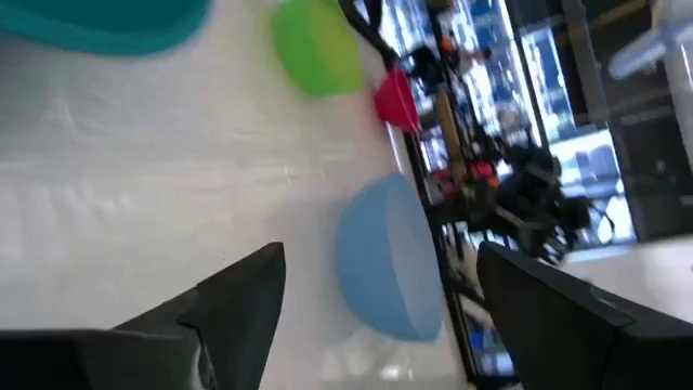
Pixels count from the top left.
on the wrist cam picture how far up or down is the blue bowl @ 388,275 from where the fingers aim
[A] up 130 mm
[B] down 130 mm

[B]

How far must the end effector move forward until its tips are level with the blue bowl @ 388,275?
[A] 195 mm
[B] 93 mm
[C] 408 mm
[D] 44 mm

[A]

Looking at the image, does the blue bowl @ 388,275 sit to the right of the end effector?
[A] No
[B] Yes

[B]

